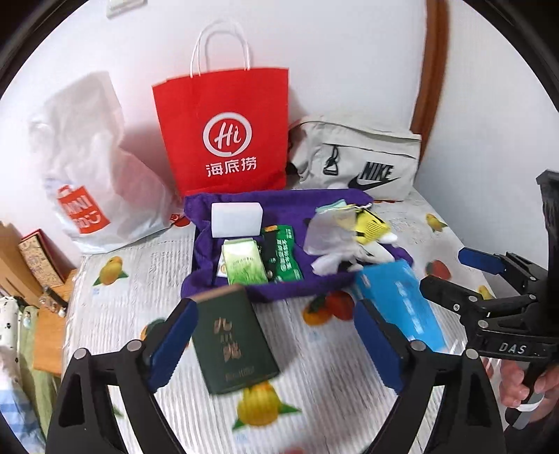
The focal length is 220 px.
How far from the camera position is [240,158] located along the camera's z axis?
1.240 ft

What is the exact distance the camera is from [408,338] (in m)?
0.21

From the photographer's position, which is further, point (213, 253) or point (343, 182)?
point (343, 182)

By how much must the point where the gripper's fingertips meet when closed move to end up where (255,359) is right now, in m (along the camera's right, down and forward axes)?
(-0.021, 0.085, 0.066)

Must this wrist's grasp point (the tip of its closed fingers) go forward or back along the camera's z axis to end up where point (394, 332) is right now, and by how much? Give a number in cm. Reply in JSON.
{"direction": "back", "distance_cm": 5.5}

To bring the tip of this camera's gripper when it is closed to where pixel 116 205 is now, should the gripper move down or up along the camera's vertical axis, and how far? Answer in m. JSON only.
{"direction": "up", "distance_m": 0.093}

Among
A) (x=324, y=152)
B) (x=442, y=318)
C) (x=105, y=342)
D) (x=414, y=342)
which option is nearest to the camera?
(x=414, y=342)

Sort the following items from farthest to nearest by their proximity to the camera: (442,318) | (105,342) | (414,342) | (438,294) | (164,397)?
(442,318) > (105,342) > (164,397) > (438,294) > (414,342)

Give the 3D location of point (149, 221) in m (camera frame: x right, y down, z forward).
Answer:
(-0.236, -0.039, 0.352)

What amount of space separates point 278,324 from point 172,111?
371 mm

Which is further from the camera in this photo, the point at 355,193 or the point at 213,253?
the point at 355,193

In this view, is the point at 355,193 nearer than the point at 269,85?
No

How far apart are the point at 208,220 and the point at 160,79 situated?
324mm

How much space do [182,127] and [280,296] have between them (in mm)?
317

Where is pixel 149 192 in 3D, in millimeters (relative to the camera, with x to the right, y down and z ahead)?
(-229, -90, 334)

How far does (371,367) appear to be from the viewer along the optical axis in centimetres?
24.0

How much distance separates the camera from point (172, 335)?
7.9 centimetres

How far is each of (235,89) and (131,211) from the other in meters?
0.27

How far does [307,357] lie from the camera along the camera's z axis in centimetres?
25.4

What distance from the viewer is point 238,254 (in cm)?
31.2

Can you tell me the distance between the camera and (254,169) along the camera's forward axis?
0.41 m

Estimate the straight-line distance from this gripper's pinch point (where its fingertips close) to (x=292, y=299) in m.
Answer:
0.19

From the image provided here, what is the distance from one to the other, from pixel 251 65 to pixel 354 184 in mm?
347

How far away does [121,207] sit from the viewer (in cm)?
28.0

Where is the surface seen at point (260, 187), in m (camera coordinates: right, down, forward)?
(-0.032, -0.114, 0.438)

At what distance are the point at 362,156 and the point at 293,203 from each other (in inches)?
7.10

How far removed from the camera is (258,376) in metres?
0.18
